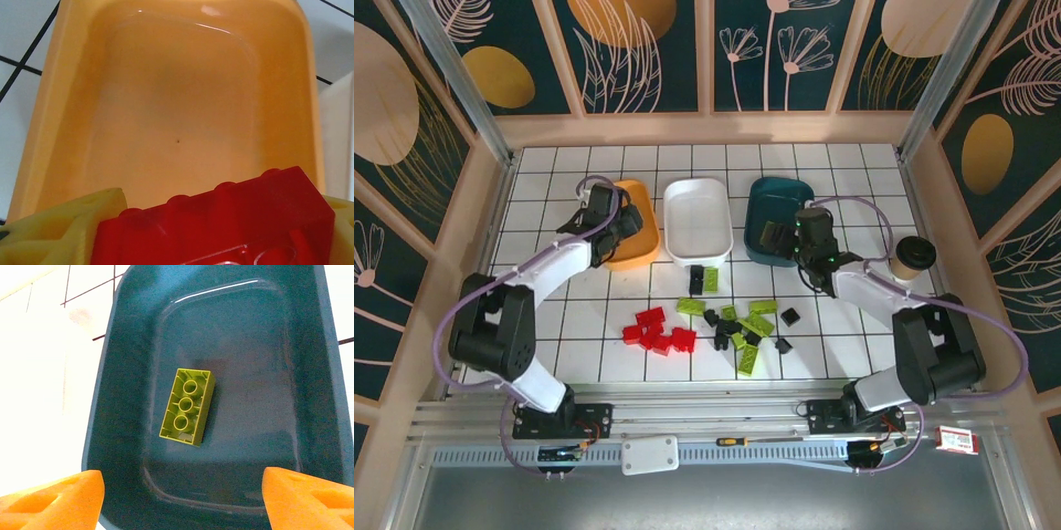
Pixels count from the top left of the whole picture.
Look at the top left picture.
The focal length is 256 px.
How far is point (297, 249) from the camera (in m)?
0.058
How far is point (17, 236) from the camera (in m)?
0.062
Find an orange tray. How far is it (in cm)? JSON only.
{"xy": [181, 98], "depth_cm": 21.1}
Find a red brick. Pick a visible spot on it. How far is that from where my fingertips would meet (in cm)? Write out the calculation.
Where the fingertips would meet: pixel (209, 204), depth ≈ 9.4 cm
Red brick: pixel (219, 217), depth ≈ 5.8 cm
Ahead = object depth − fingertip depth = 5.8 − 9.4 = -3.6 cm
Right of the fingertips ≈ 0.2 cm
Down from the fingertips ≈ -1.0 cm
Straight-line distance = √(ahead² + right² + down²) = √((-3.6)² + 0.2² + (-1.0)²) = 3.7 cm
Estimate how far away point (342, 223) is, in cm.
6.4
